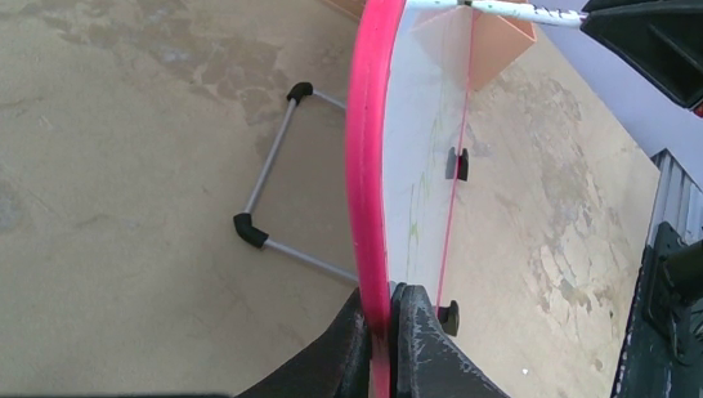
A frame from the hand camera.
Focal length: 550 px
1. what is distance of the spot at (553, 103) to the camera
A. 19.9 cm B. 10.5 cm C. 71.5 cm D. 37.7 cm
C. 71.5 cm
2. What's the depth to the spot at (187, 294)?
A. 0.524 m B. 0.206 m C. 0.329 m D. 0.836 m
C. 0.329 m
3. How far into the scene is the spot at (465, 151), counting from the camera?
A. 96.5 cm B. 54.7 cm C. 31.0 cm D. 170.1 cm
B. 54.7 cm
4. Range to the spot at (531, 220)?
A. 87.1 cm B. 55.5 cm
B. 55.5 cm
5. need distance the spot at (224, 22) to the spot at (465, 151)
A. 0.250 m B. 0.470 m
A. 0.250 m
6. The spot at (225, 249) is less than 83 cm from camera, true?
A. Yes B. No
A. Yes
